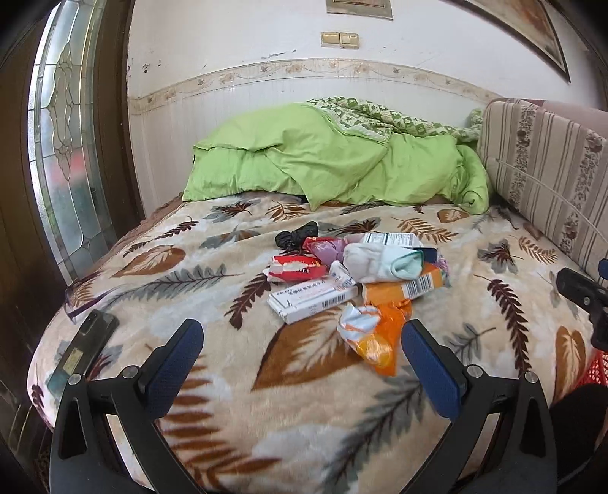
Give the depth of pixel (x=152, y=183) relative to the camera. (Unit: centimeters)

100.9 cm

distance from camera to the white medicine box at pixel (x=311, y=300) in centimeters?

28.0 cm

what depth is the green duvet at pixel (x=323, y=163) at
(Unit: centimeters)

62.7 cm

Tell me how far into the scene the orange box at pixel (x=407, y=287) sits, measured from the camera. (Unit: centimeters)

26.1 cm

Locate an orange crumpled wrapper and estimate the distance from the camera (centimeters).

(x=376, y=334), 19.7 cm

